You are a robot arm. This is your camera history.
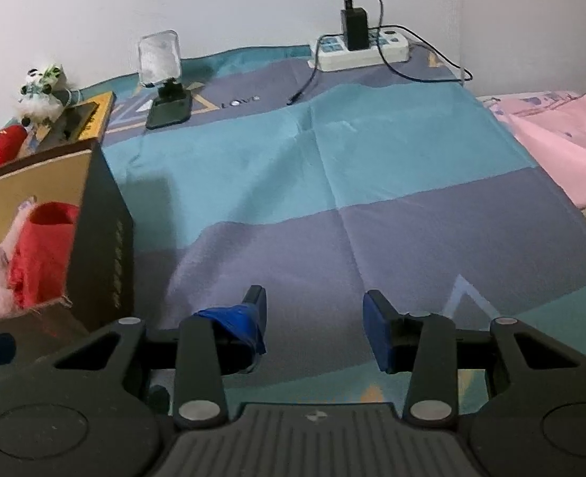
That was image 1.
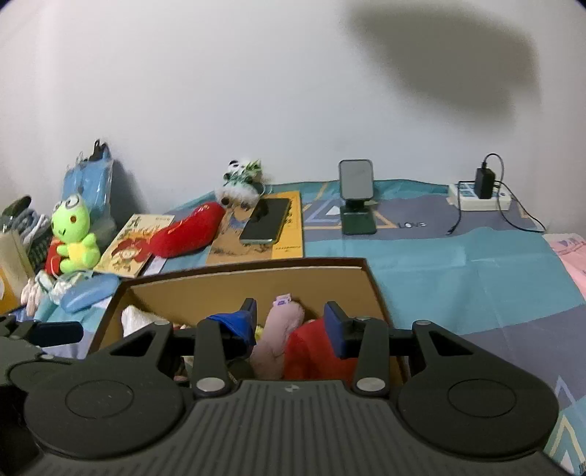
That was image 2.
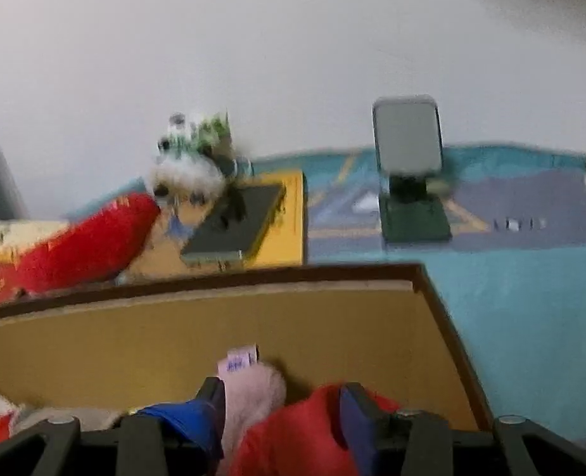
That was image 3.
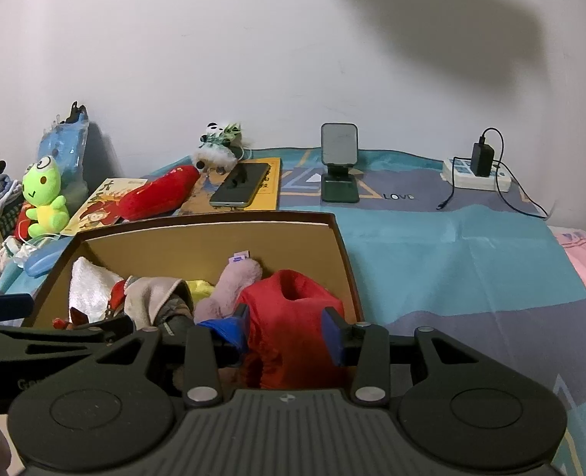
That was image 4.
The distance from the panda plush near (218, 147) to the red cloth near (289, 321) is 46 centimetres.
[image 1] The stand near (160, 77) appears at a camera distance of 53 centimetres.
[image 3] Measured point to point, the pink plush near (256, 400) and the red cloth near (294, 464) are 6 centimetres apart.
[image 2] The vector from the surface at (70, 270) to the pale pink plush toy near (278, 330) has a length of 55 centimetres.
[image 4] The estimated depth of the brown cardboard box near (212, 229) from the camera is 30 centimetres.
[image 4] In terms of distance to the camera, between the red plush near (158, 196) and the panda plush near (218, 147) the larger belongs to the panda plush.
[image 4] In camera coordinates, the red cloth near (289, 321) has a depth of 20 centimetres.
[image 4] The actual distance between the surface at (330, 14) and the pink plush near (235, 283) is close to 51 centimetres.
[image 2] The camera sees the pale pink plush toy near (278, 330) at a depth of 28 centimetres.
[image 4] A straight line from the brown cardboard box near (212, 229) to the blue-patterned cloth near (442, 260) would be 31 centimetres long.
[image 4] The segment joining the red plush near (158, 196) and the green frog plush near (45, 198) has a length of 29 centimetres.
